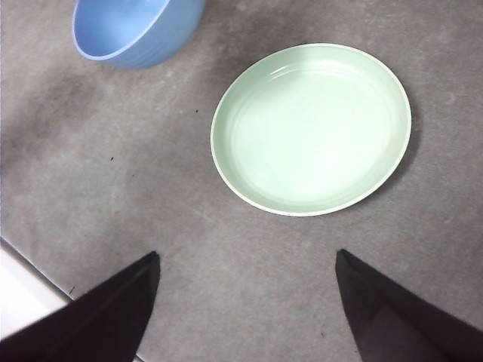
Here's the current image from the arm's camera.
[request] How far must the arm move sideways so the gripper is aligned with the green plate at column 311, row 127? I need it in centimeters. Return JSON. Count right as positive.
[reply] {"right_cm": 6.9}
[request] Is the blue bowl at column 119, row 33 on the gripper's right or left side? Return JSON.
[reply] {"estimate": "left"}
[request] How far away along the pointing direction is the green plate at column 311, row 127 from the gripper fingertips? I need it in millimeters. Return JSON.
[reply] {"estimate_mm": 259}
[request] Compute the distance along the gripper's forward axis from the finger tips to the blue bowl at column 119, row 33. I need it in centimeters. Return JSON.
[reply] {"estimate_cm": 28.8}
